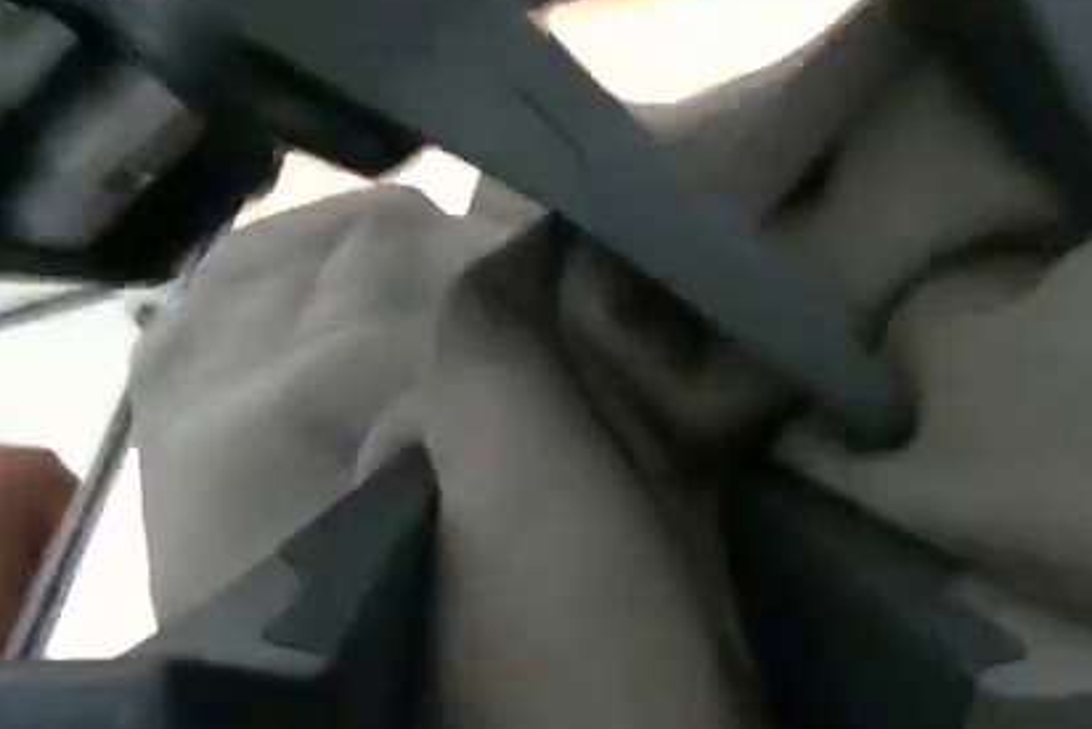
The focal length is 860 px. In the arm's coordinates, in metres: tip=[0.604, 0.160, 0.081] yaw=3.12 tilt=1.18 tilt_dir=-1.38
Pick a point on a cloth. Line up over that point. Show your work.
Cloth: at (560, 491)
Where the gripper would land: (592, 483)
Error right in the image ≈ 0.002 m
Error up in the image ≈ -0.013 m
Image right, in the arm's axes = (cos(yaw), sin(yaw)) = (cos(3.12), sin(3.12)) = (-1.000, 0.022)
Image up, in the arm's axes = (-sin(yaw), cos(yaw)) = (-0.022, -1.000)
Move = error right × image right + error up × image up = 0.002 × (-1.000, 0.022) + (-0.013) × (-0.022, -1.000) = (-0.002, 0.013) m
Target = tip + move = (0.604, 0.160) + (-0.002, 0.013) = (0.602, 0.173) m
Distance to move = √((-0.002)² + 0.013²) = 0.013 m
Lined up already (within 0.02 m)? 0.013 < 0.02, so yes
